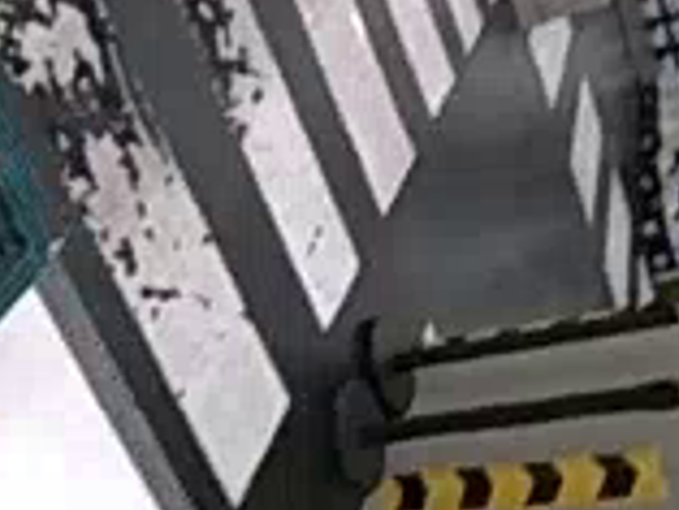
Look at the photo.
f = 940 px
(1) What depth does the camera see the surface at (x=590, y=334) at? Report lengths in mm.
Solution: Depth: 2796 mm.
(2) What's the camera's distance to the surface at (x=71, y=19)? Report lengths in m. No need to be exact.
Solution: Maybe 1.93 m.
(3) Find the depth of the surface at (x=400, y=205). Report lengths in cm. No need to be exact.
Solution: The surface at (x=400, y=205) sits about 353 cm away.
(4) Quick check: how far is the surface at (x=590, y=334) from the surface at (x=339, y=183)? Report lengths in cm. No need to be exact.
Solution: Estimated: 88 cm.
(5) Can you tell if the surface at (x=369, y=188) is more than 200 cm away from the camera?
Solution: yes
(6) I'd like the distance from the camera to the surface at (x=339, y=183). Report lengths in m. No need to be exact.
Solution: 3.04 m or so.
